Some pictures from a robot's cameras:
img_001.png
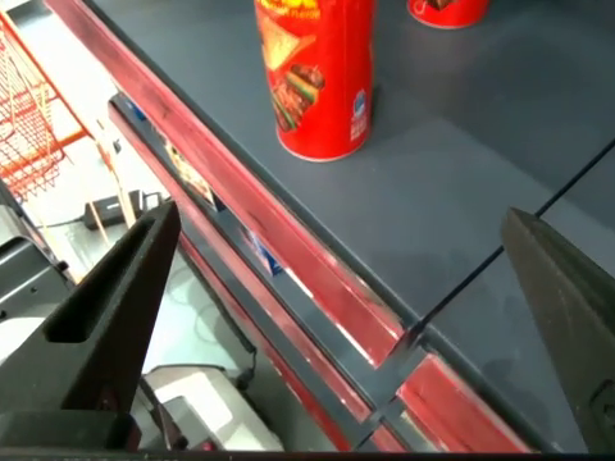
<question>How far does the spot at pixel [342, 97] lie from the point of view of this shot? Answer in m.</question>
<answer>0.242 m.</answer>
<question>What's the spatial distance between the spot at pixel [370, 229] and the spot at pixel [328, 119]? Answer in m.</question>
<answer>0.073 m.</answer>
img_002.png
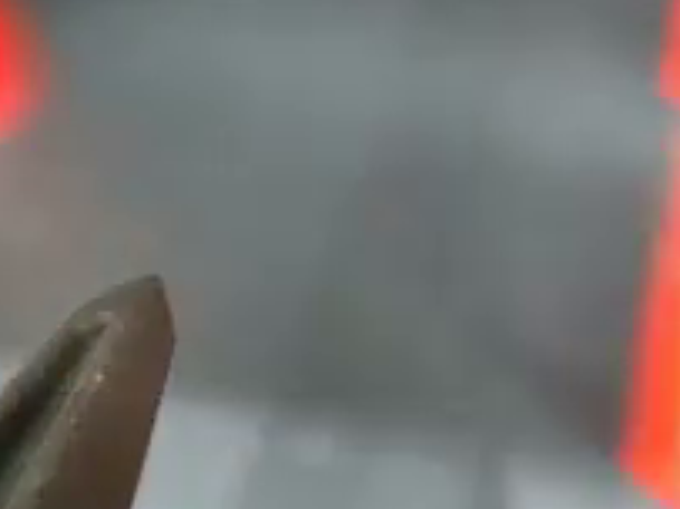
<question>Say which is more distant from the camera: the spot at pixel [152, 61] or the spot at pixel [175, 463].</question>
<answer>The spot at pixel [152, 61].</answer>
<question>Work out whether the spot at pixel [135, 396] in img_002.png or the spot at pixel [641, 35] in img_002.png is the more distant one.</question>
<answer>The spot at pixel [641, 35] in img_002.png.</answer>
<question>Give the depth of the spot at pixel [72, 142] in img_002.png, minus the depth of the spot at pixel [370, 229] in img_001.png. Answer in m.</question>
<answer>0.147 m.</answer>
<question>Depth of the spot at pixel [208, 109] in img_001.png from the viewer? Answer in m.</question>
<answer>0.335 m.</answer>
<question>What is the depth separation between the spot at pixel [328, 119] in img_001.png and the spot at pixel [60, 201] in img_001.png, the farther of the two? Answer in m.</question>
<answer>1.151 m.</answer>
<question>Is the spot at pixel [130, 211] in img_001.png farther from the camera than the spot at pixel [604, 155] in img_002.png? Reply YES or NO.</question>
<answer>YES.</answer>
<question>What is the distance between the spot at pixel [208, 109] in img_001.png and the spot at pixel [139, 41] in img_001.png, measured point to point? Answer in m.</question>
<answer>0.129 m.</answer>
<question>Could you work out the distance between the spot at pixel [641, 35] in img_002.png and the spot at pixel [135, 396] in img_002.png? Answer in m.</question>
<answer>0.324 m.</answer>
